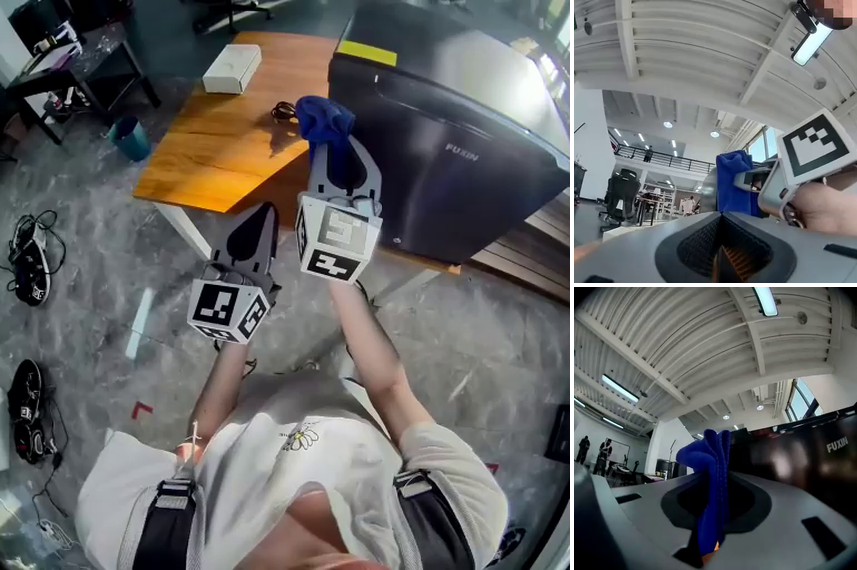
Query: From this vantage point, how far off is the surface at (710, 84)? Tell me briefly.
Result: About 6.5 ft.
Query: Under 0.5 ft from the camera, the cloth seen at (729, 185)? True or false?
Result: false
Query: What is the distance between the camera and the surface at (776, 126)? Tell me briefly.
Result: Maybe 7.3 ft.
Query: If I'm looking through this camera, how far away is the surface at (692, 57)? Tell me briefly.
Result: The surface at (692, 57) sits about 5.1 ft away.
Query: I'd like the distance from the camera to the surface at (732, 66). Tell me briefly.
Result: About 5.3 ft.
